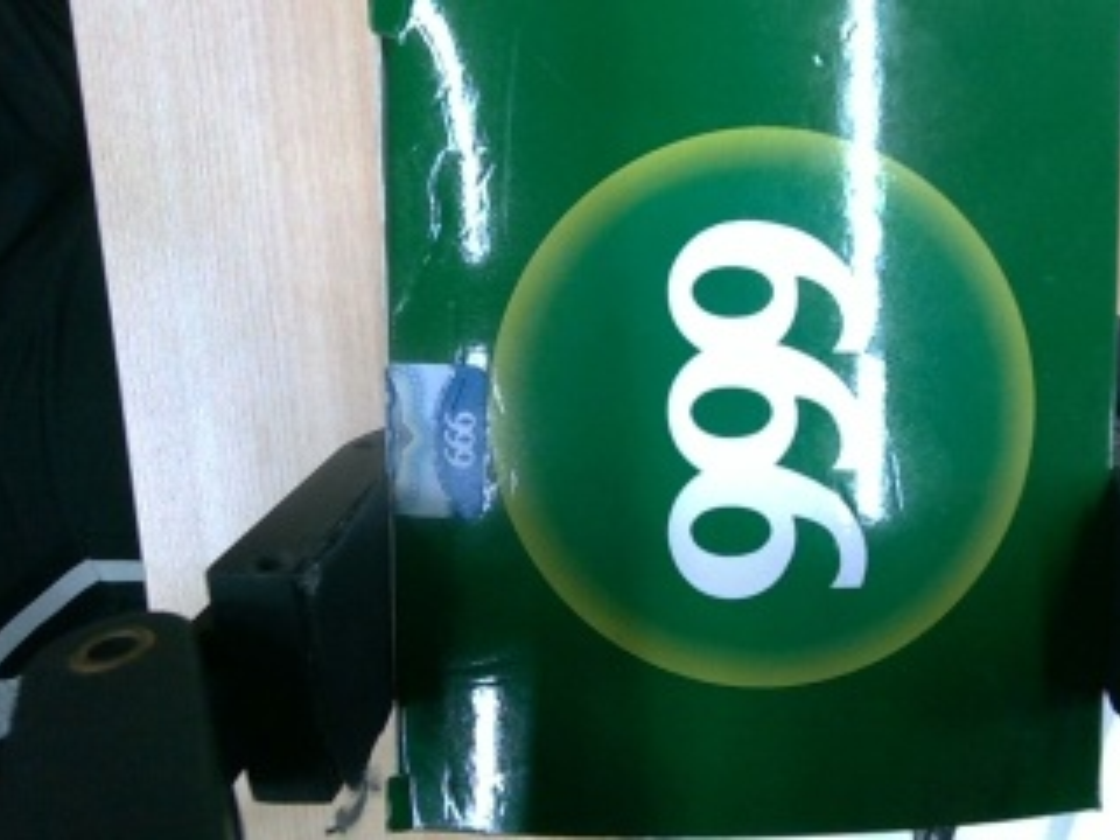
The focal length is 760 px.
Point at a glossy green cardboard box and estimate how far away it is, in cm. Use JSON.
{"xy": [754, 208], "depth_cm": 6.3}
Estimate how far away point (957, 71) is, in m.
0.063
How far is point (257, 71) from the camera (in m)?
0.238
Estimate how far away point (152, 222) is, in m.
0.239
